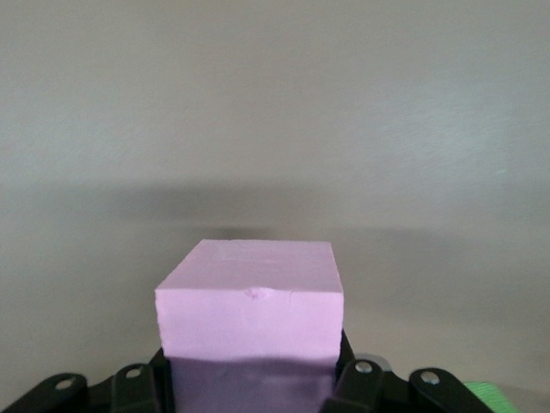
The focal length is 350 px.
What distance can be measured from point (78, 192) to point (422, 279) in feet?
0.938

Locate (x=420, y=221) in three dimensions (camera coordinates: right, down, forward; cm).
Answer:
(11.2, 1.2, 27.0)

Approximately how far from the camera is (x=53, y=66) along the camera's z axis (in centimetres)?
28.5

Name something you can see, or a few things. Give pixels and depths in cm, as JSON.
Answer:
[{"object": "green block", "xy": [495, 393], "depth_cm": 26.3}]

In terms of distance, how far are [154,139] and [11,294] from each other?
183mm

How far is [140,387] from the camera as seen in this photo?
0.105 meters

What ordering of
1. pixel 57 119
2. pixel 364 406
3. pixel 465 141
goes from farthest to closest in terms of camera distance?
pixel 57 119
pixel 465 141
pixel 364 406

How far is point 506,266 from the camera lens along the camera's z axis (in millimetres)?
266

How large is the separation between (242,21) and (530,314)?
318 millimetres

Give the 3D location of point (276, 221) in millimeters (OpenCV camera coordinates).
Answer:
(1, 12, 280)

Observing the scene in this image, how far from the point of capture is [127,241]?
291mm

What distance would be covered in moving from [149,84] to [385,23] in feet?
0.613

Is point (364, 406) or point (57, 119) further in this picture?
point (57, 119)

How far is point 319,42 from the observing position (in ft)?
0.864

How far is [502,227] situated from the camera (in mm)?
264

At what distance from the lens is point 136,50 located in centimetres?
27.7

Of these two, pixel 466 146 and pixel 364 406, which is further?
pixel 466 146

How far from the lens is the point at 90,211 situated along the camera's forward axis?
0.292 meters
